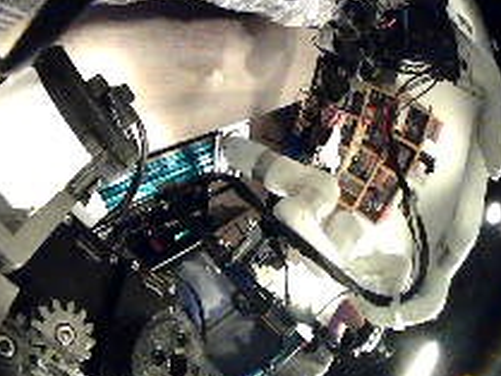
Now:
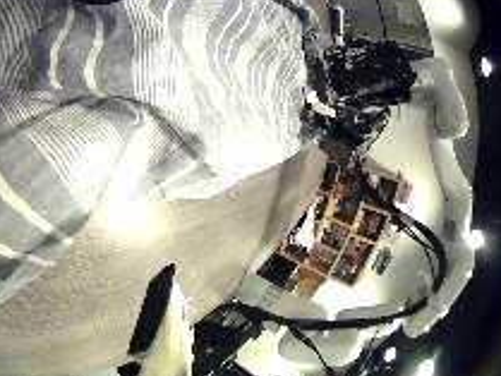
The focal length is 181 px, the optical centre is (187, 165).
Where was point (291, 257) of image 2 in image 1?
hidden
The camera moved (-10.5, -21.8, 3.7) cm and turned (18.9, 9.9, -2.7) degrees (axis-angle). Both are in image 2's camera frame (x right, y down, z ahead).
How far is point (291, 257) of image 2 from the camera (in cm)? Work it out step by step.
Same point in image 1: hidden, so can't triangulate
Depth by eye ≈ 215.1 cm
